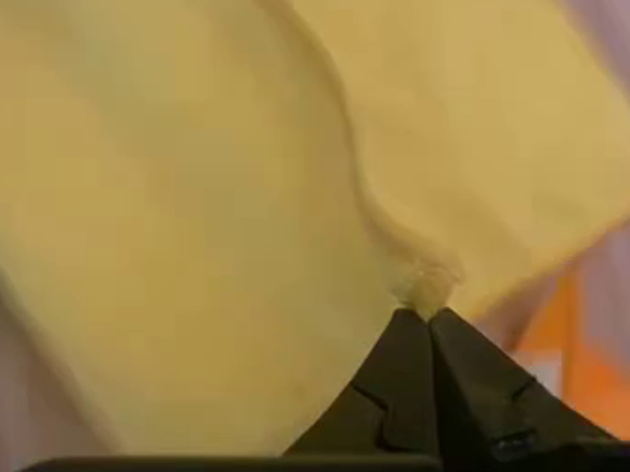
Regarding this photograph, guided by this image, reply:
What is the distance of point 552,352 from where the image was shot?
201 millimetres

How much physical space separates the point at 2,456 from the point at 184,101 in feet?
0.376

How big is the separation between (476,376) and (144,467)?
0.166 feet

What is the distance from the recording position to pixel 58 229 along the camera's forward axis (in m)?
0.179

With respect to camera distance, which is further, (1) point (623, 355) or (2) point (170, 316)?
(1) point (623, 355)

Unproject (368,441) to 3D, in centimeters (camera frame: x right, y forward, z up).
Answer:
(0.6, 6.1, -2.1)

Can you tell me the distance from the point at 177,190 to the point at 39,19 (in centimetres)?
7.1

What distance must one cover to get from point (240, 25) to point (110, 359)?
12.1 cm

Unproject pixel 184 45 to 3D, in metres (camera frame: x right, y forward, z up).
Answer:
(-0.043, 0.205, 0.064)

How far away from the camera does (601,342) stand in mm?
232

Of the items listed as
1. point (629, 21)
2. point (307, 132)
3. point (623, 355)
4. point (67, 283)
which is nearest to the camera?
point (67, 283)

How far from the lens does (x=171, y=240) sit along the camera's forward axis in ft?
0.600

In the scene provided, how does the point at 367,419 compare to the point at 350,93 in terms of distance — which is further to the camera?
the point at 350,93

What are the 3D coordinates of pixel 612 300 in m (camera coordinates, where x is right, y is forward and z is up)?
(0.123, 0.241, -0.026)

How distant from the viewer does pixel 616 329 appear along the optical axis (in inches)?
9.29

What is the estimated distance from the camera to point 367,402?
0.070 meters

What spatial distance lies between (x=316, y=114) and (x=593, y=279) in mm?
133

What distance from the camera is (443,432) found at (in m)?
0.081

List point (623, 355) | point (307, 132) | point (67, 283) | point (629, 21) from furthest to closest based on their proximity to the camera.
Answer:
point (629, 21) → point (623, 355) → point (307, 132) → point (67, 283)

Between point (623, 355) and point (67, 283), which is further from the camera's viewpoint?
point (623, 355)

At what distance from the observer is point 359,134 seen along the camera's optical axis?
0.210 m

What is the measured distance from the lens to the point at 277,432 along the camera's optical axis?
0.172 m
